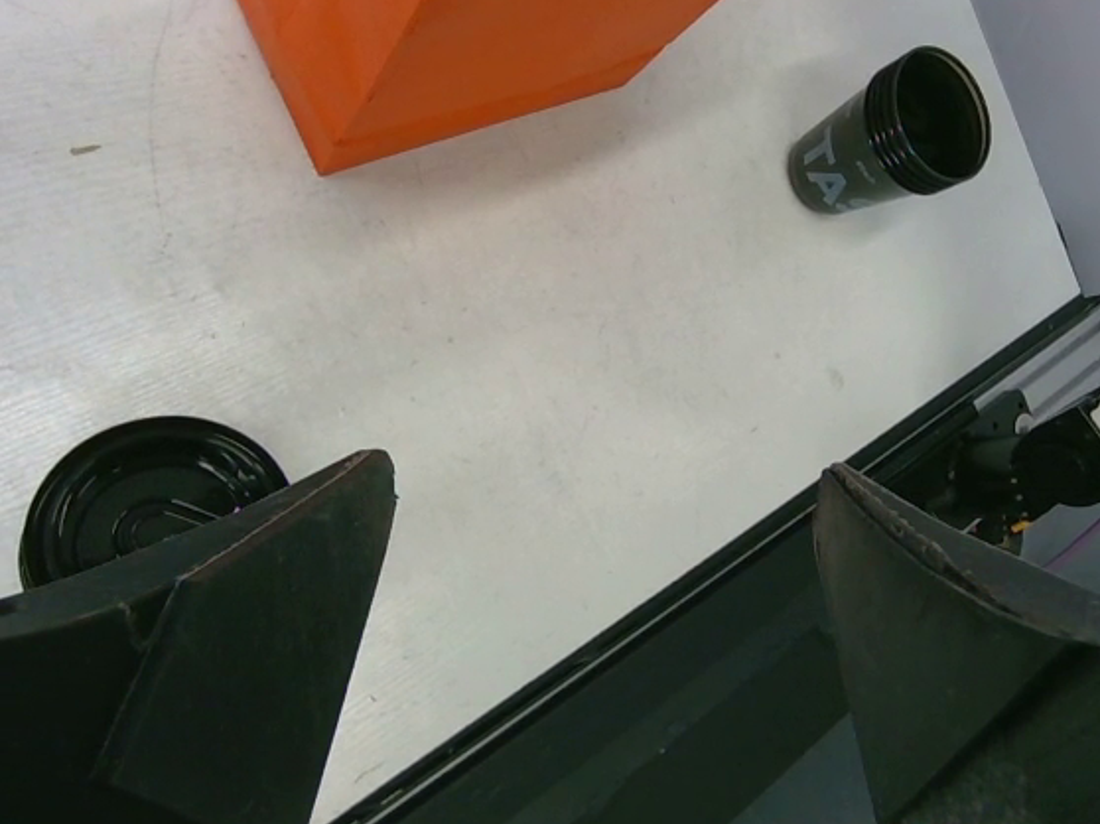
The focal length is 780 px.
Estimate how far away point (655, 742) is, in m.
0.474
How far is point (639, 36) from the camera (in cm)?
39.6
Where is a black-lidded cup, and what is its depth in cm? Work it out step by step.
Position in the image: (878, 160)
Edge pixels: (862, 91), (912, 191)
Span in pixels = √((912 − 862)² + (191 − 91)²) = 112 px
True span ≈ 7.1 cm
Depth = focal length × true span / span in pixels = 780 × 7.1 / 112 = 49.4 cm
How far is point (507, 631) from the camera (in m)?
0.436
